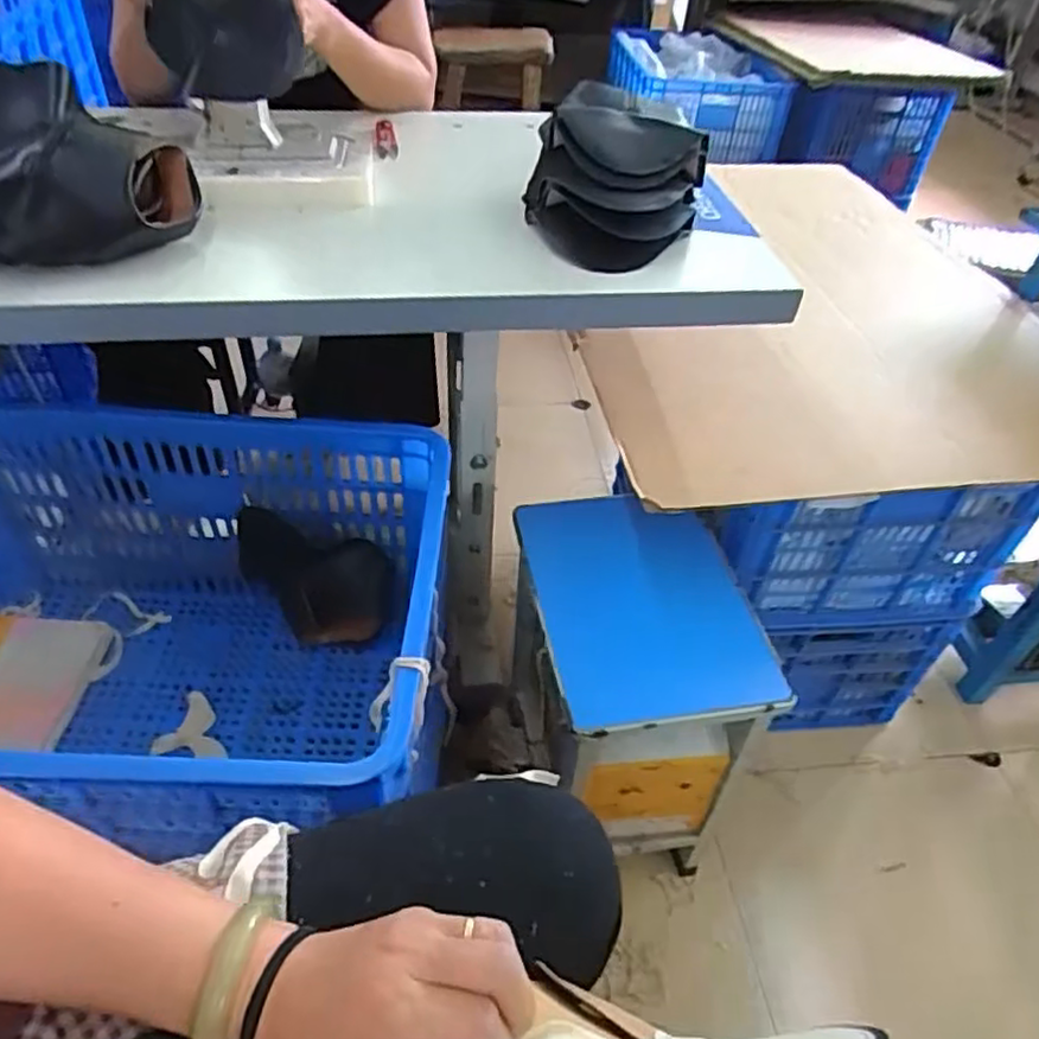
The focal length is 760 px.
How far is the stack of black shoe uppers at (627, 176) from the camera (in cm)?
78.2
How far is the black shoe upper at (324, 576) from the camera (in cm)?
94.8
